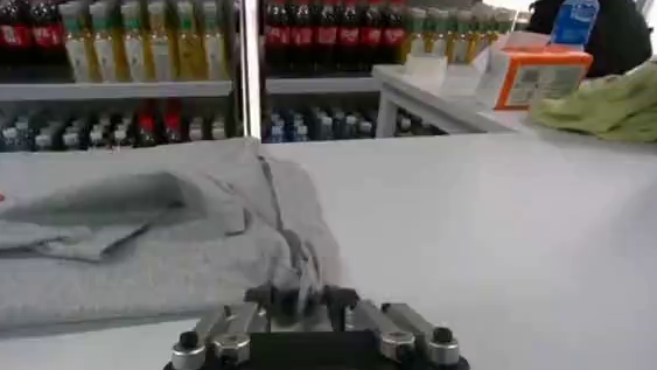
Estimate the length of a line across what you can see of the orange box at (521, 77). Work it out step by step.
Actual size ≈ 16.5 cm
Endpoints: (482, 77), (584, 77)
Size in pixels = 584 − 482 = 102 px
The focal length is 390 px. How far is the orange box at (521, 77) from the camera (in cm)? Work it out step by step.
Distance = focal length × actual size ÷ size in pixels = 390 × 16.5 ÷ 102 = 63.1 cm
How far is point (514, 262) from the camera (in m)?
0.257
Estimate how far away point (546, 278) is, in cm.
24.4
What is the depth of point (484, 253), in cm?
26.3
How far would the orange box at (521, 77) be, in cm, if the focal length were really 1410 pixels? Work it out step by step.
Distance = focal length × actual size ÷ size in pixels = 1410 × 16.5 ÷ 102 = 228.1 cm
